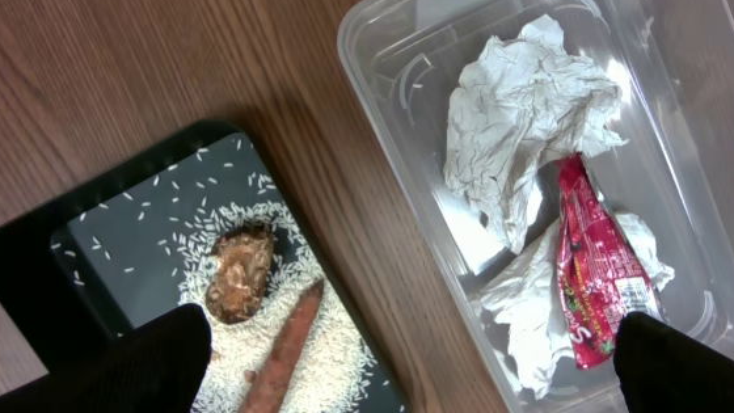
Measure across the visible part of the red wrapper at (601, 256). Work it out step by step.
Physical span ≈ 4.7 cm
Edge pixels: (557, 267), (630, 250)
Apparent span = sqrt((630 - 557)^2 + (267 - 250)^2) = 75 px
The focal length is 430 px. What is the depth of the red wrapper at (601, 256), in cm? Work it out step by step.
Depth = focal length * physical span / apparent span = 430 * 4.7 / 75 = 26.9 cm
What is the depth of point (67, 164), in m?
0.293
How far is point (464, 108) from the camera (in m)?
0.279
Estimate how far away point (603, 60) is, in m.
0.294
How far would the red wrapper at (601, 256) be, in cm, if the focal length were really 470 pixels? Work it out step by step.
Depth = focal length * physical span / apparent span = 470 * 4.7 / 75 = 29.5 cm
